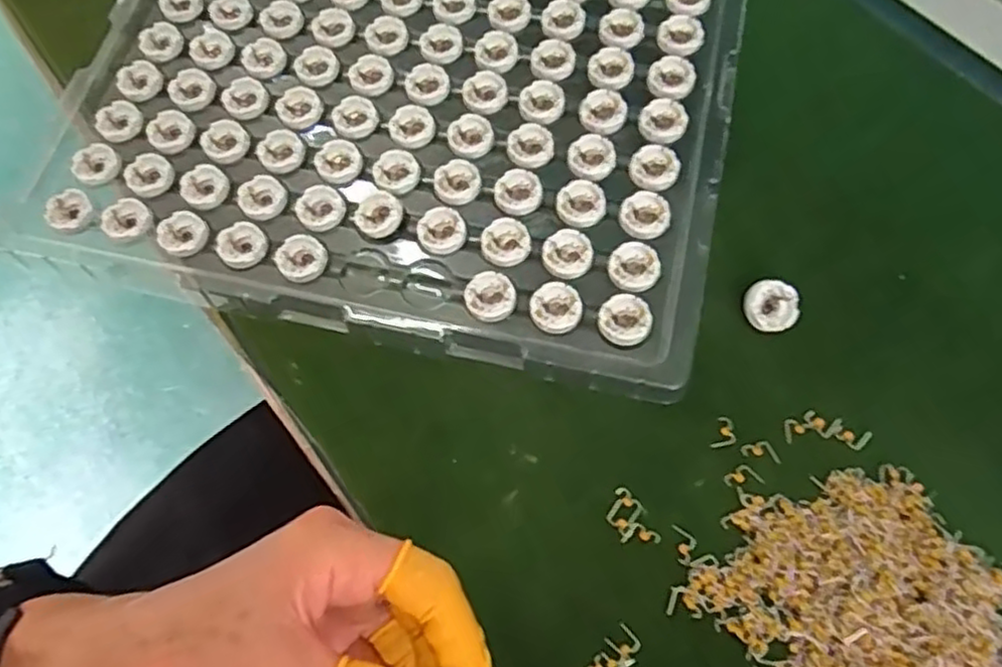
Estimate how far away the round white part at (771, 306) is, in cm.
31.6
